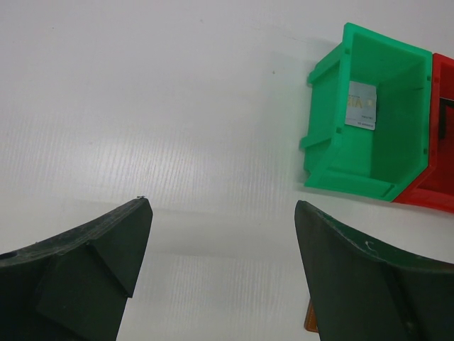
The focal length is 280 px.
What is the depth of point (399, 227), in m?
0.38
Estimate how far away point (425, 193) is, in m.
0.34
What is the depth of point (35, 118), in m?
0.29
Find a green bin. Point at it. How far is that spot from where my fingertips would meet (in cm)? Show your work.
Where the fingertips would meet: at (221, 203), depth ~ 15.0 cm
Green bin: at (355, 160), depth ~ 37.0 cm
Ahead = object depth - fingertip depth = 37.0 - 15.0 = 22.0 cm
Right of the fingertips ~ 17.3 cm
Down from the fingertips ~ -3.4 cm
Total distance = sqrt(ahead**2 + right**2 + down**2) = sqrt(22.0**2 + 17.3**2 + (-3.4)**2) = 28.2 cm
